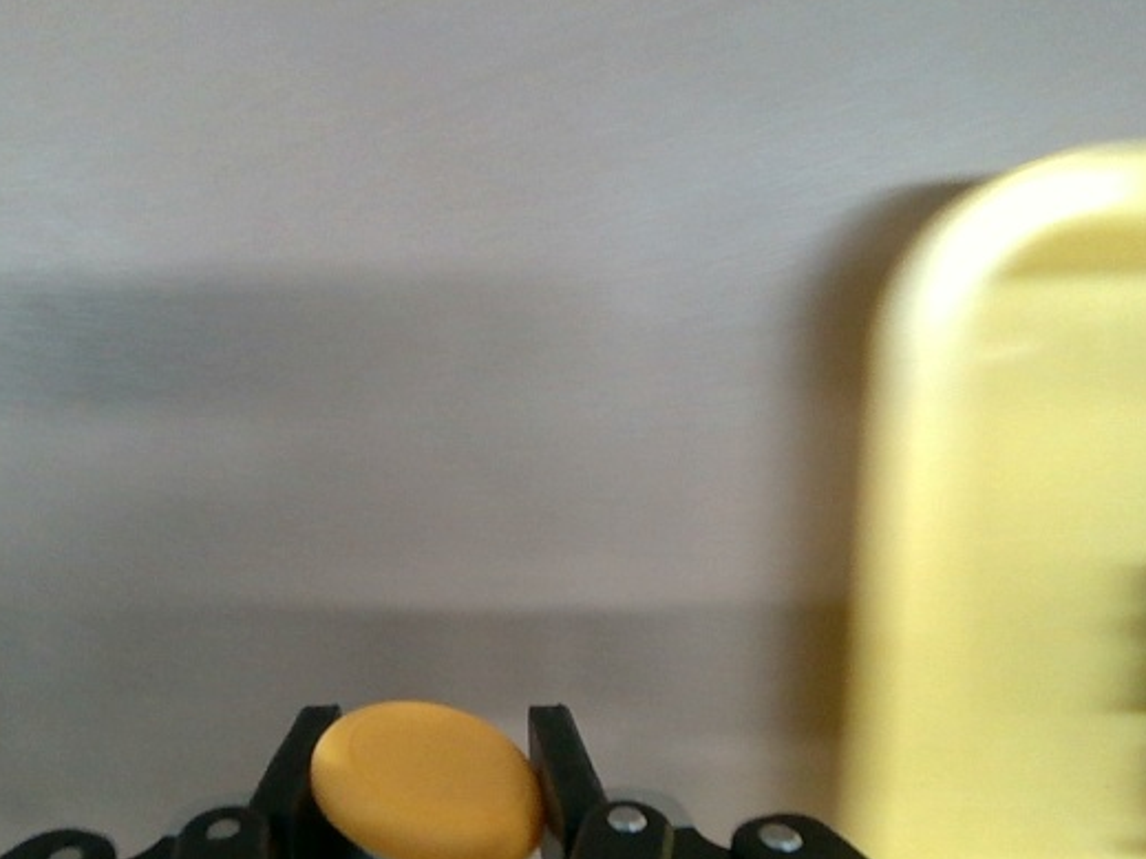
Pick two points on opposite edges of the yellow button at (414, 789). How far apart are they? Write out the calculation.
Physical size ~ 3.4 cm
Edges: (312, 789), (537, 789)
Apparent size = 537 - 312 = 225 px
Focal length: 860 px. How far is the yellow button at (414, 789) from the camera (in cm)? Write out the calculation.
Depth = focal length * physical size / apparent size = 860 * 3.4 / 225 = 13.0 cm
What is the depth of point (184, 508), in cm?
20.7
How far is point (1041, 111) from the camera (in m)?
0.18
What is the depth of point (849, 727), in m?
0.21
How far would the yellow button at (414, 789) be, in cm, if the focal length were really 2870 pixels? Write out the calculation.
Depth = focal length * physical size / apparent size = 2870 * 3.4 / 225 = 43.4 cm
